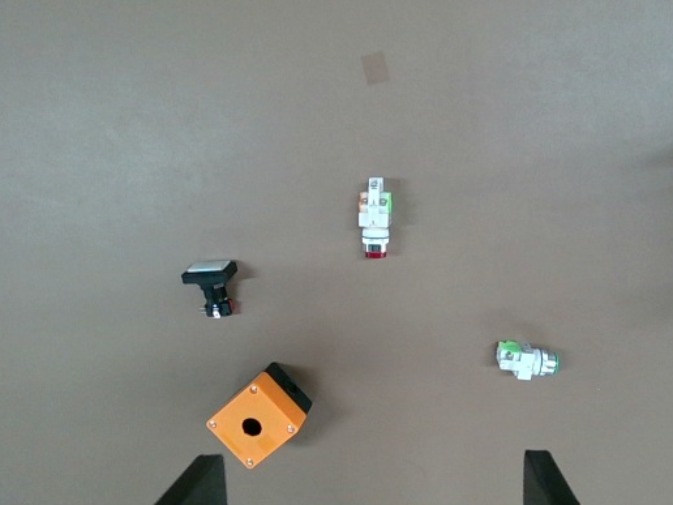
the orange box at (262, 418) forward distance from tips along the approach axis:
0.366 meters.
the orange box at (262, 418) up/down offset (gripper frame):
Down 0.126 meters.
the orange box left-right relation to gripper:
Left.
